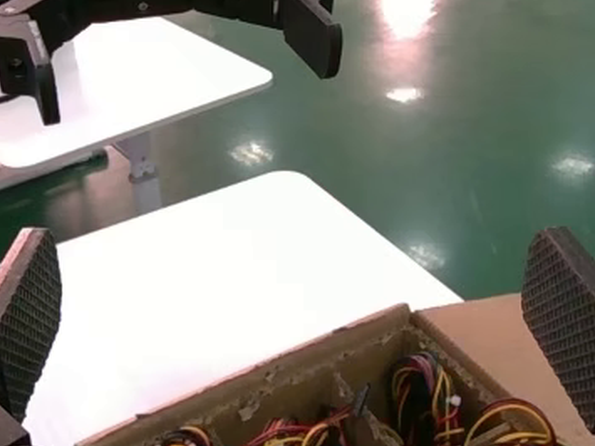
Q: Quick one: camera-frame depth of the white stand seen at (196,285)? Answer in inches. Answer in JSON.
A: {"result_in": 38.9}
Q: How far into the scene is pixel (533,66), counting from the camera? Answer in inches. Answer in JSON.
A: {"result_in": 119.6}
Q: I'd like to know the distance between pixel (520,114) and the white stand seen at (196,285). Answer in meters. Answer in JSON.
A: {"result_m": 2.016}
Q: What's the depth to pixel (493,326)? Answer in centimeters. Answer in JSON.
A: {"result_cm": 54.3}
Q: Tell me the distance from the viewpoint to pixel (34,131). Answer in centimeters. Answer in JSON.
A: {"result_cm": 135.8}
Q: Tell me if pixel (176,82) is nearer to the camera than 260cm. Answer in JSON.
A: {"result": true}
